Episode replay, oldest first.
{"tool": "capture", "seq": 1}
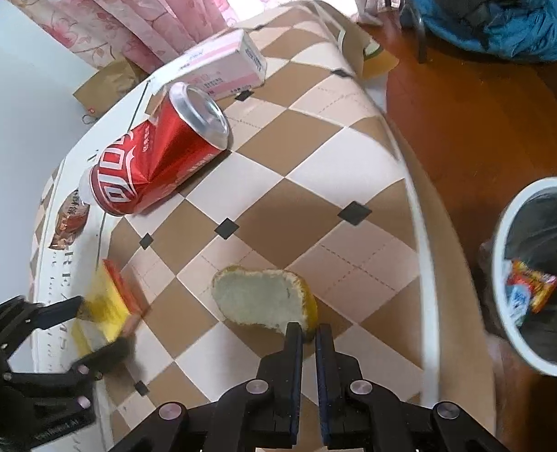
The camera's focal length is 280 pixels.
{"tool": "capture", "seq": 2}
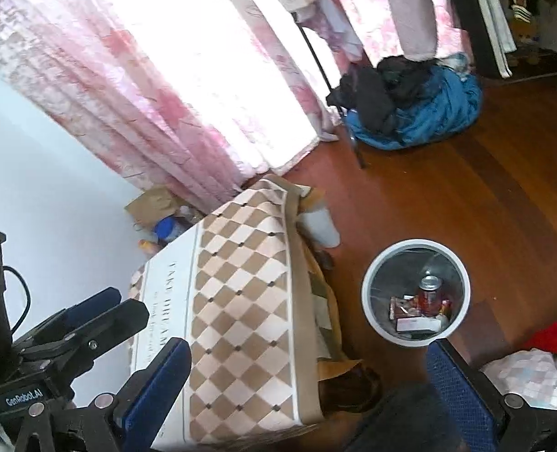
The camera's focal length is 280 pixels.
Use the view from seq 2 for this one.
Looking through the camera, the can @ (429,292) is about 62.7 centimetres away.
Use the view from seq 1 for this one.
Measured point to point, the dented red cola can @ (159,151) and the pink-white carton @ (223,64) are 8.5 centimetres apart.
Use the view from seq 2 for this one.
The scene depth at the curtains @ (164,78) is 93.1 centimetres.
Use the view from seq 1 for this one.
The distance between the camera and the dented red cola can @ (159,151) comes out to 16.8 centimetres.
